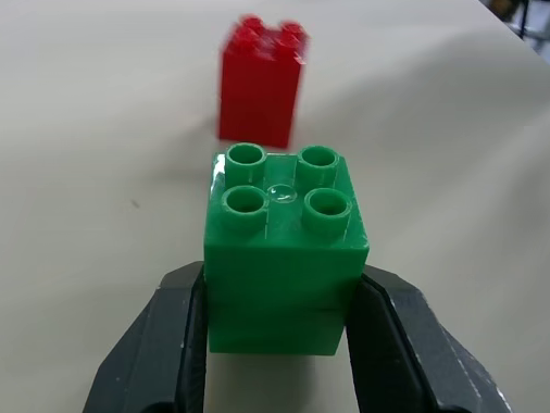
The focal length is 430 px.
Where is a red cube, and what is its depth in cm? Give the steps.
Location: (261, 57)
Edge pixels: (220, 75), (297, 86)
Apparent size = √((297 - 220)² + (86 - 75)²) = 78 px
True size ≈ 3.1 cm
Distance from the camera = focal length · true size / apparent size = 430 · 3.1 / 78 = 17.1 cm
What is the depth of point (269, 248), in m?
0.08
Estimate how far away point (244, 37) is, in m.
0.17
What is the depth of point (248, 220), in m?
0.08
